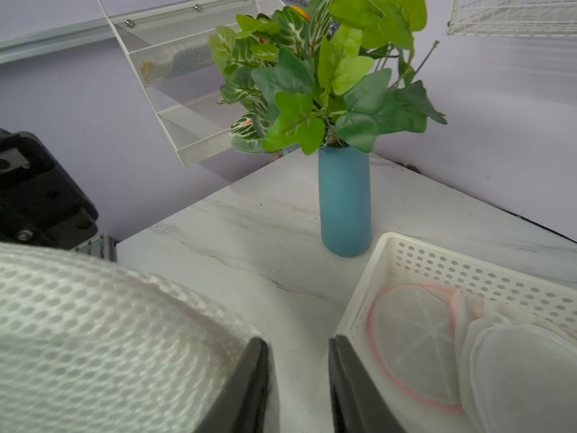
- If I'm looking through this camera, how far away is point (112, 74)? [centimeters] Digits only.
= 52.2
- what depth is point (398, 28) at
[centimeters] Digits only.
= 18.5
- How far does the camera sit from point (153, 58)? [centimeters] Digits only.
= 43.0
- What's the distance to point (399, 224) from the camera position? [centimeters] Digits only.
= 50.2
- camera to point (113, 155) distance pls
[centimeters] Digits only.
= 59.6
- What's the distance from my viewpoint to point (45, 385)? [centimeters] Digits only.
= 9.2
